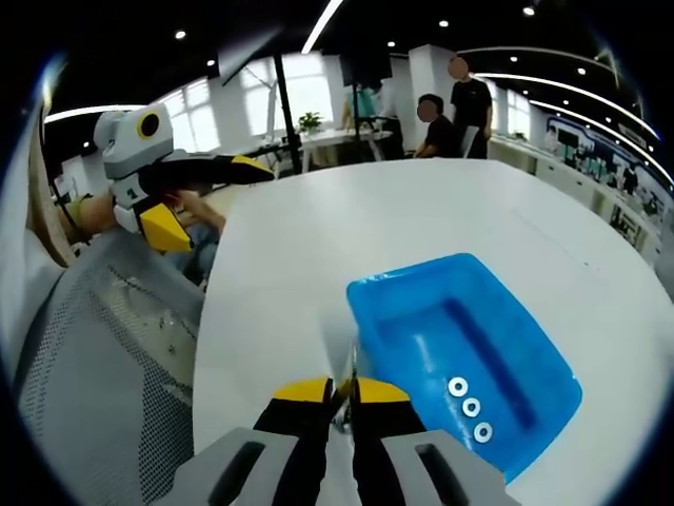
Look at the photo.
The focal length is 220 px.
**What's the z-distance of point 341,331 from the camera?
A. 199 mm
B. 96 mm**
A

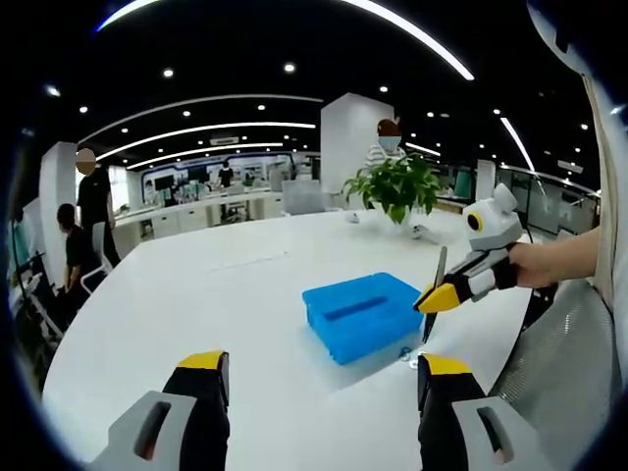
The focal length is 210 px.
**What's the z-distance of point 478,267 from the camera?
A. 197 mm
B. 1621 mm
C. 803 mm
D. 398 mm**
A

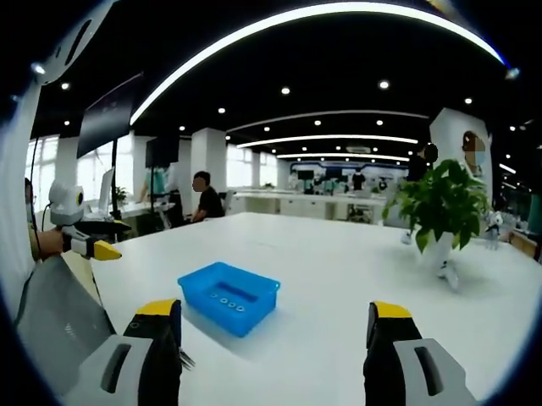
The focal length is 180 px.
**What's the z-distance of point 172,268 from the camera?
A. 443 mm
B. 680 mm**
A

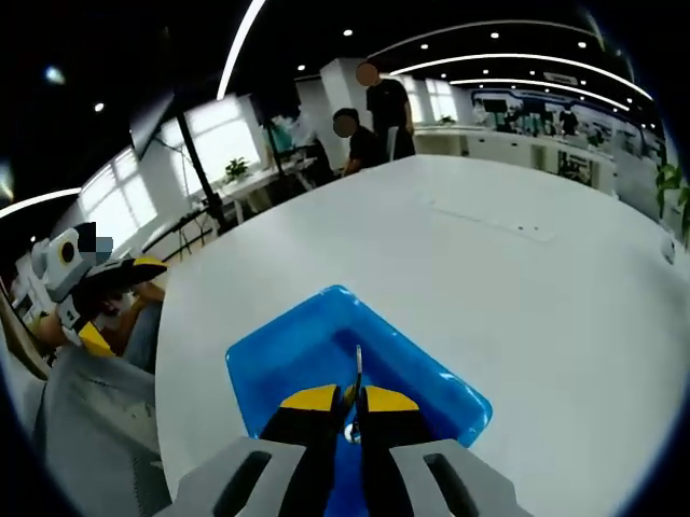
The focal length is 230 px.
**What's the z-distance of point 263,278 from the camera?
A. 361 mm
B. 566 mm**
A

